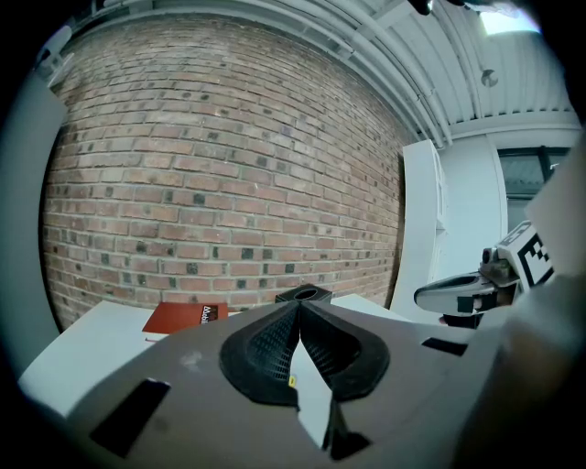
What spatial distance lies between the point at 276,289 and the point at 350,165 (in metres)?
0.724

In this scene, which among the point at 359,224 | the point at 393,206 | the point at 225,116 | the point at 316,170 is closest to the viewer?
the point at 225,116

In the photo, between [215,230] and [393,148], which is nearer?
[215,230]

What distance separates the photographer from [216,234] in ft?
1.396

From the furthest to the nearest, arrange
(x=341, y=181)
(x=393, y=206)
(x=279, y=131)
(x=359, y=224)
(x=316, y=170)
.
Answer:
(x=393, y=206) → (x=359, y=224) → (x=341, y=181) → (x=316, y=170) → (x=279, y=131)

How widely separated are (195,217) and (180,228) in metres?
0.060

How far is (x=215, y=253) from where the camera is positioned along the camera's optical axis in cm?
42.8

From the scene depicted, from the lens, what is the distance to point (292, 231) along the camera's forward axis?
1.816ft

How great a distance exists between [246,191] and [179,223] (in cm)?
24.9

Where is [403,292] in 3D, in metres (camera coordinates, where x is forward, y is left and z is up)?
(0.845, -0.826, -0.448)

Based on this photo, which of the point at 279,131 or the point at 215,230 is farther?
the point at 279,131

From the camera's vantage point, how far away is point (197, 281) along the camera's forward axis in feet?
1.315

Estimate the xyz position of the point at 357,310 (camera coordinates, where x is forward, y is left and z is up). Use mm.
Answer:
(538, -279, -339)

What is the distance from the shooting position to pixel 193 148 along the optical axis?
0.361 m

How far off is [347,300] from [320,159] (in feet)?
2.295

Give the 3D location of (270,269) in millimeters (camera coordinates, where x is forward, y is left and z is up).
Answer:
(522, 93, -140)

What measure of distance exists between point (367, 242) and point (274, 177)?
654 mm

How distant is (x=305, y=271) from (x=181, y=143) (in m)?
0.686

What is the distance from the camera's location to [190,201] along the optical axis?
14.89 inches

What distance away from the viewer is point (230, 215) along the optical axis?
1.451ft

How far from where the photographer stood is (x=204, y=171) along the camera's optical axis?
389mm

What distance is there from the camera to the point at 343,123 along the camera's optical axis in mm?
649

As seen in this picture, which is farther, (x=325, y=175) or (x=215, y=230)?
(x=325, y=175)
